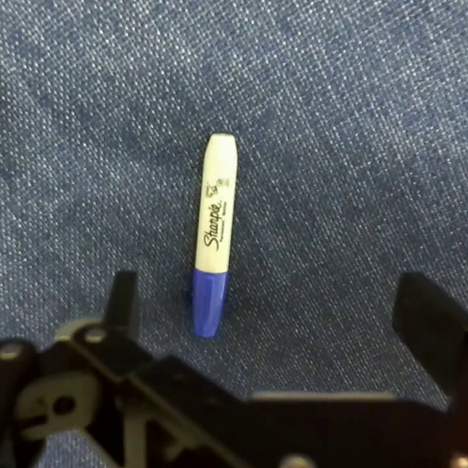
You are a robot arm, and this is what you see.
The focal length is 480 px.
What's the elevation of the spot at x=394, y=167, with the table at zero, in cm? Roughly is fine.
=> 0 cm
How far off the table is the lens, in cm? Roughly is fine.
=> 29 cm
